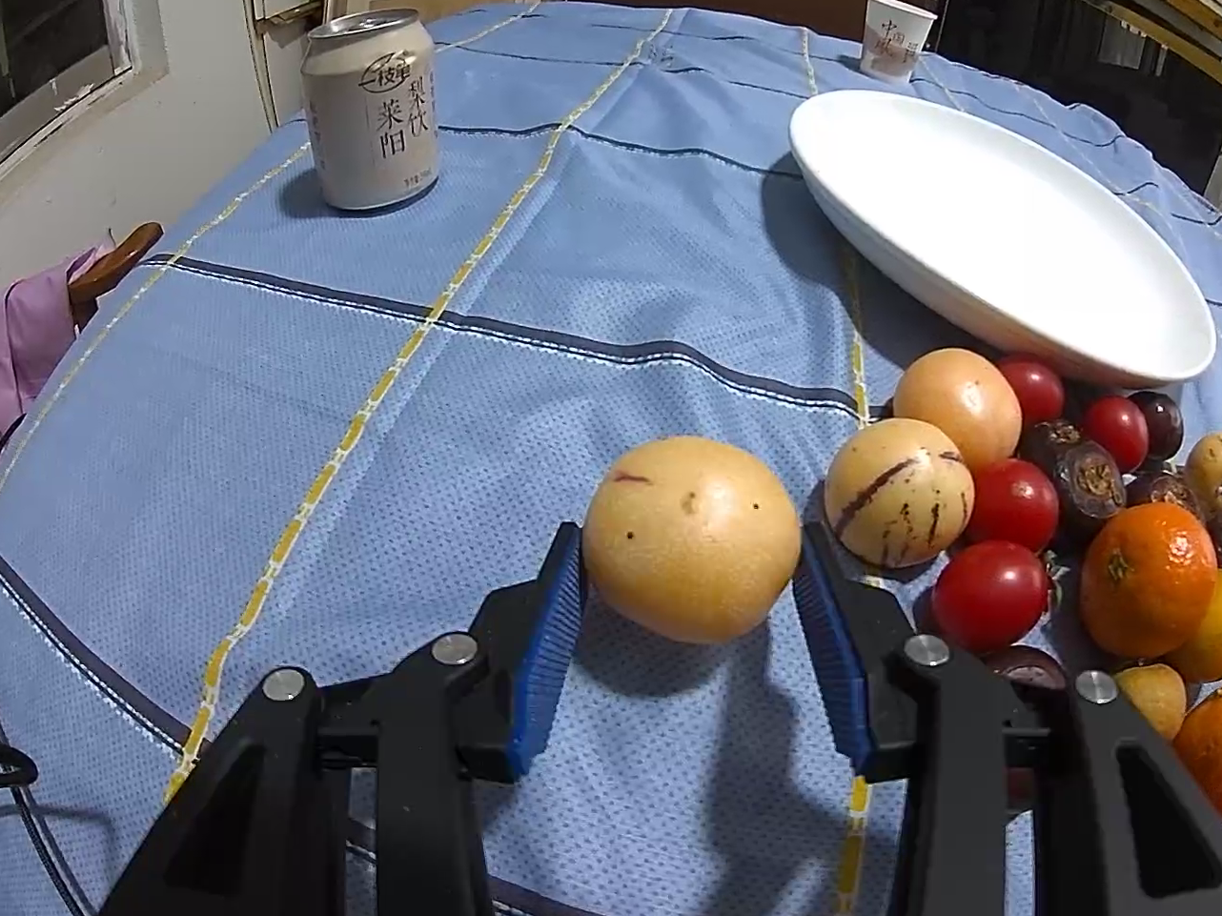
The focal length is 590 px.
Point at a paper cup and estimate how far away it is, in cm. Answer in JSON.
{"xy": [895, 35], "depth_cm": 46.3}
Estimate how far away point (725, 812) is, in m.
0.103
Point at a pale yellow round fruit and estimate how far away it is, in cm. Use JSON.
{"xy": [694, 534], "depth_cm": 10.4}
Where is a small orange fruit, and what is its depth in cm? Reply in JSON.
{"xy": [1150, 568], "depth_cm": 11.3}
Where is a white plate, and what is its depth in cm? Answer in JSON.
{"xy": [1022, 250], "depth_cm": 27.7}
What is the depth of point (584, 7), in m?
0.575
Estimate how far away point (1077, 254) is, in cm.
28.9
